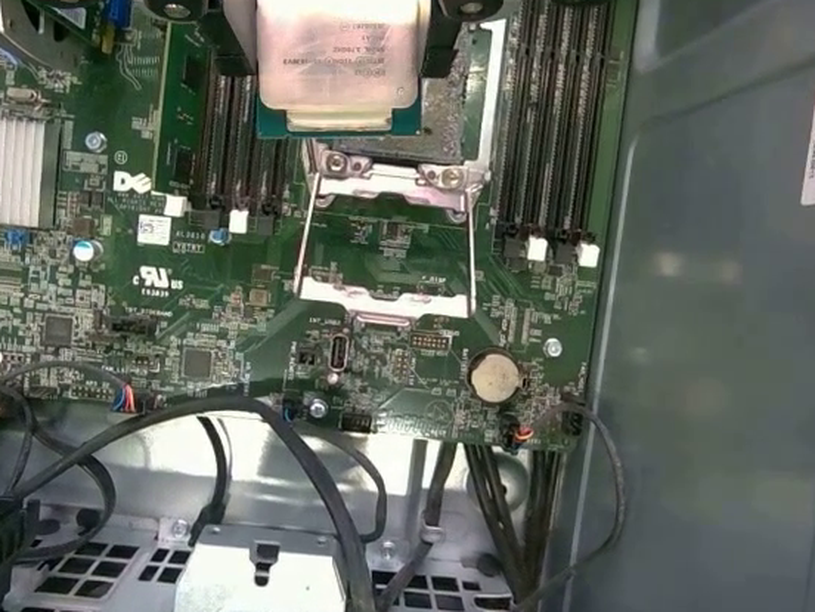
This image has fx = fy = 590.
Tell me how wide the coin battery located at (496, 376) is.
0.8in
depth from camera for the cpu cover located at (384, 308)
9.5in
